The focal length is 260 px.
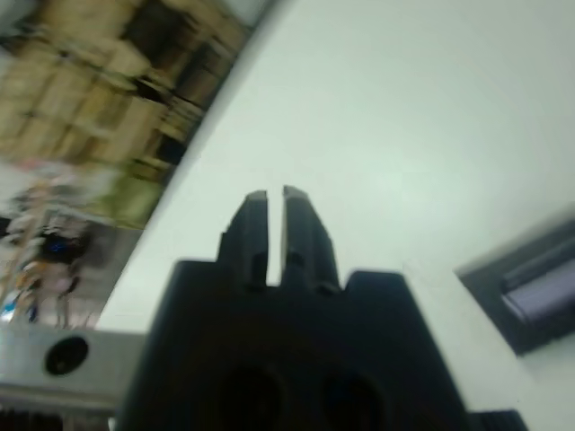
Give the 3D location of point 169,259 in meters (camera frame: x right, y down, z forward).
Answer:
(-0.201, 0.081, 0.507)

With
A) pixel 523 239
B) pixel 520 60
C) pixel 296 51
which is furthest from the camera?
pixel 296 51

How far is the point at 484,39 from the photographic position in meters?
0.258

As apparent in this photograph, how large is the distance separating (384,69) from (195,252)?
390 millimetres

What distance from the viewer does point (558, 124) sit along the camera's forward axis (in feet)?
0.608

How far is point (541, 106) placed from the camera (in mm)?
198

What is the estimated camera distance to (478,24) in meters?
0.272

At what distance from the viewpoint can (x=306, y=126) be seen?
396 millimetres

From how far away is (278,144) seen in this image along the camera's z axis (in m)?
0.425

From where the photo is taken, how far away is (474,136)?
0.737ft

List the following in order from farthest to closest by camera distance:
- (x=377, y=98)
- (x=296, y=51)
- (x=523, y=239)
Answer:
(x=296, y=51) → (x=377, y=98) → (x=523, y=239)

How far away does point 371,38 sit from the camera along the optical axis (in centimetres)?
38.7

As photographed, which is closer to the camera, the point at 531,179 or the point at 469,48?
the point at 531,179

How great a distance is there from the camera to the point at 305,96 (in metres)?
0.435

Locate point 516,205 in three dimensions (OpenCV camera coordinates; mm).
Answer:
(170, -8, 184)

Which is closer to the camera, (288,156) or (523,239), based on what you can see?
(523,239)

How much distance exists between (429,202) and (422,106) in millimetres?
115

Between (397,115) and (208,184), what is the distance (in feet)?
1.218

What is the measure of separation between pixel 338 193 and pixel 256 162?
0.193 meters

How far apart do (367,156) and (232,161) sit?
29.1 centimetres

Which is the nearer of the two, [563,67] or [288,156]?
[563,67]

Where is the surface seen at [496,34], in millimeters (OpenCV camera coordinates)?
(219, -181, 252)

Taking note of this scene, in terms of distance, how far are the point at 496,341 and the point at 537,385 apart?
0.095 feet
